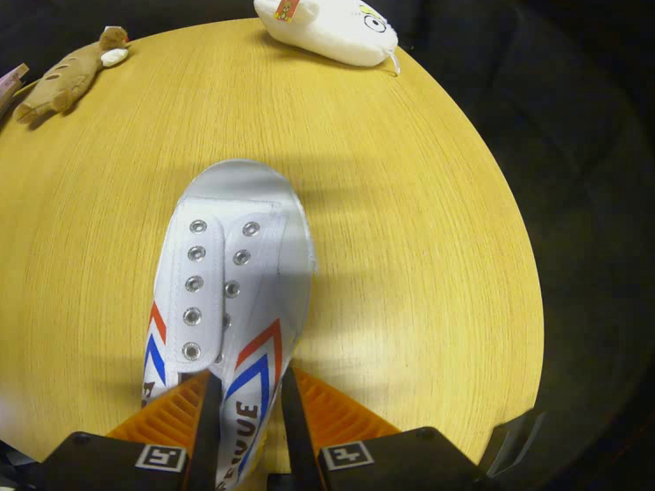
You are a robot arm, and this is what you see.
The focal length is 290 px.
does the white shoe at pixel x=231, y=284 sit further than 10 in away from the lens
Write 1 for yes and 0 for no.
0
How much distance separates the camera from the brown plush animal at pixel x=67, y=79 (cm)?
21.2 cm
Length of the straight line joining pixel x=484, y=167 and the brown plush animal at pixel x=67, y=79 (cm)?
54.0 cm
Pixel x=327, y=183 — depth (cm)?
21.2 cm
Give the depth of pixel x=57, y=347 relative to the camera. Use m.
0.135 m
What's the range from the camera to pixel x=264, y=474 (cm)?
12.2 cm
